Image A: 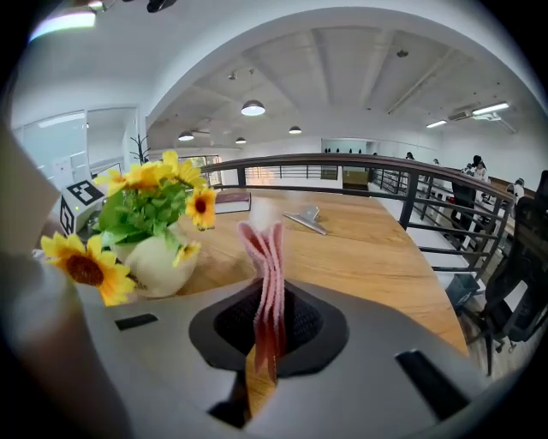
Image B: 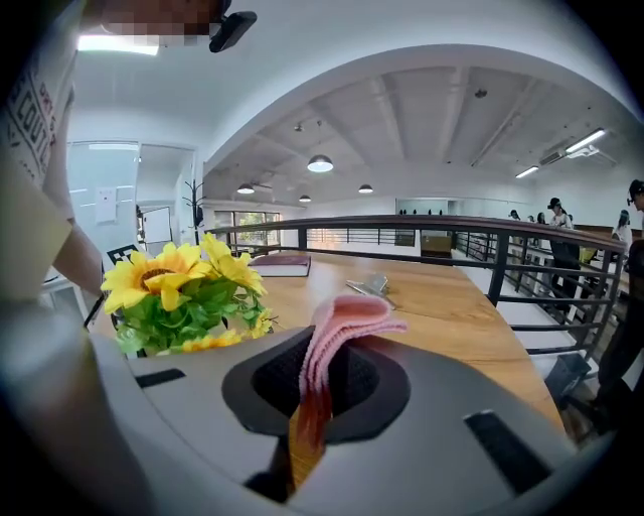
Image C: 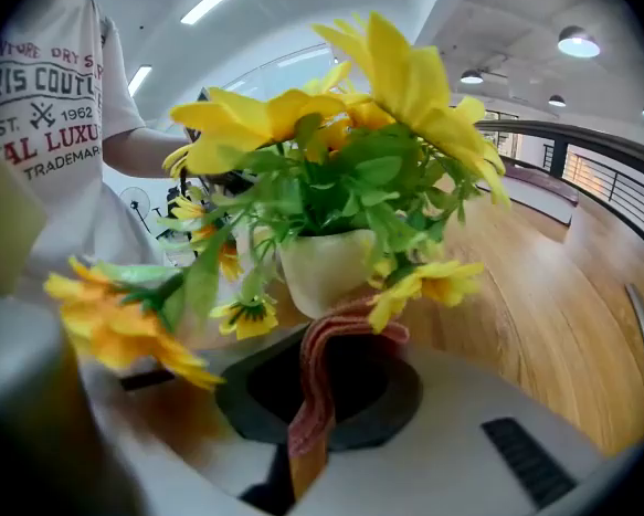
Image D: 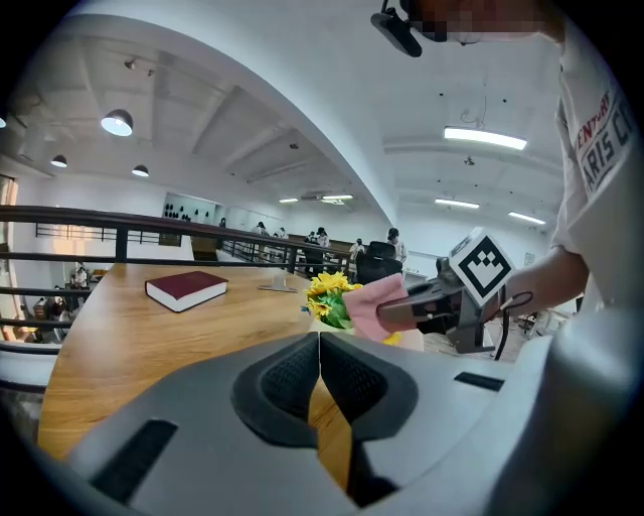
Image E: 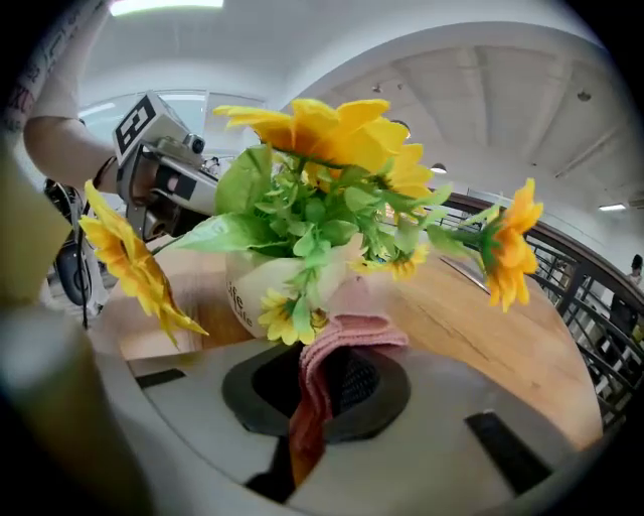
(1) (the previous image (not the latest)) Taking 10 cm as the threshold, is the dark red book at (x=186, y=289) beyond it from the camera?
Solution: Yes
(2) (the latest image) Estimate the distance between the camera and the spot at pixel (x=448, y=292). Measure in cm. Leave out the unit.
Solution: 21
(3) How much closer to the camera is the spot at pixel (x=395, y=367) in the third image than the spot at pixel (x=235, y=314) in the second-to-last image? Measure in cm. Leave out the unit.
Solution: 32
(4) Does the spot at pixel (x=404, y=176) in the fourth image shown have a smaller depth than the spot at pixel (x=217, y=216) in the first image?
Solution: No
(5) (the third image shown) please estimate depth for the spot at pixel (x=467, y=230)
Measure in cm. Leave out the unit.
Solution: 19
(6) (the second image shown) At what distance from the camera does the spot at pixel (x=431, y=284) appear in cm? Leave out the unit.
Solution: 41
